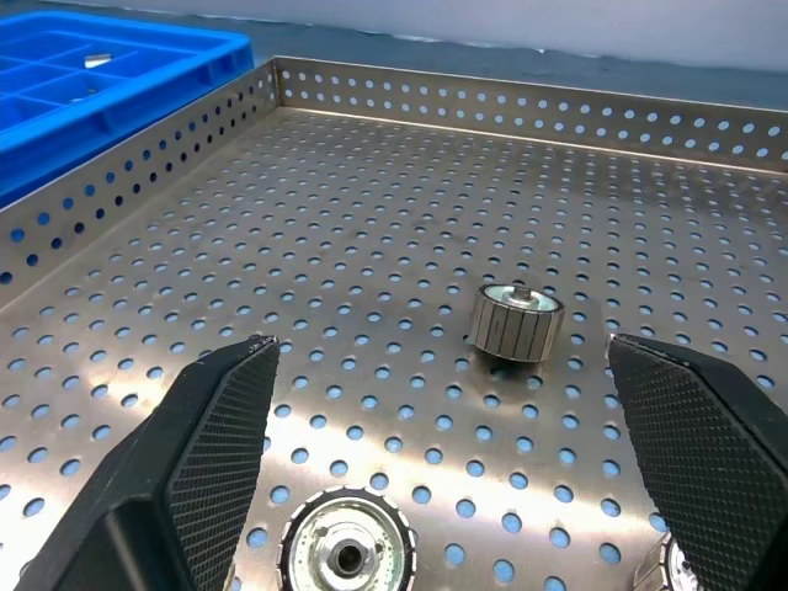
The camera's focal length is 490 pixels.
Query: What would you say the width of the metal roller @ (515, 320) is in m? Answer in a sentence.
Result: The metal roller @ (515, 320) is approximately 0.04 m in width.
